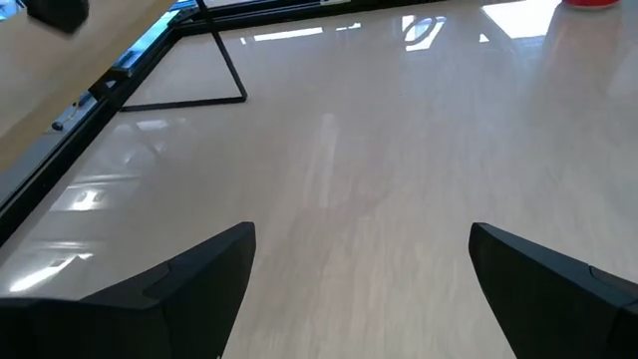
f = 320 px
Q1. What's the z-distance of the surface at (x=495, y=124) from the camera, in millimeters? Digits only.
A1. 298

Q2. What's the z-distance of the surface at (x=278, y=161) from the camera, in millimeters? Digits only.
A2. 323

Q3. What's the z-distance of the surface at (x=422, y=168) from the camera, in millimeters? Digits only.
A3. 282

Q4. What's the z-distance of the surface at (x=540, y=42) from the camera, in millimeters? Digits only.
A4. 364

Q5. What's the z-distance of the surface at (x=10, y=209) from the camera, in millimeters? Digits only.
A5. 336

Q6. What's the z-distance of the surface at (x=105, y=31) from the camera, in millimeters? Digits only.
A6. 238

